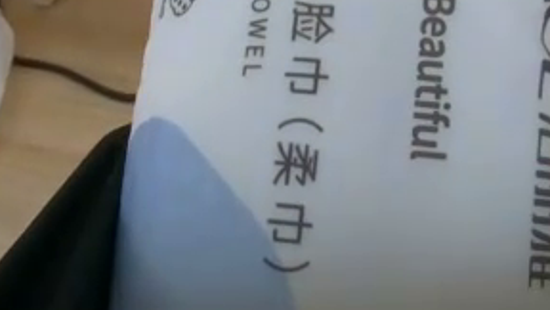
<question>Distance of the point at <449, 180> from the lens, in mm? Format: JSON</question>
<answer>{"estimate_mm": 81}</answer>
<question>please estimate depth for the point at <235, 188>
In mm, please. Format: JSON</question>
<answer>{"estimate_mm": 86}</answer>
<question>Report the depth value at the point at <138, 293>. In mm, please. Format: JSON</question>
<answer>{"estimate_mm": 90}</answer>
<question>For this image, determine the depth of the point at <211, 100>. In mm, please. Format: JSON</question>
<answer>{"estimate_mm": 90}</answer>
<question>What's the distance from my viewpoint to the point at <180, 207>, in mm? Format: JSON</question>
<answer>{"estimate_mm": 89}</answer>
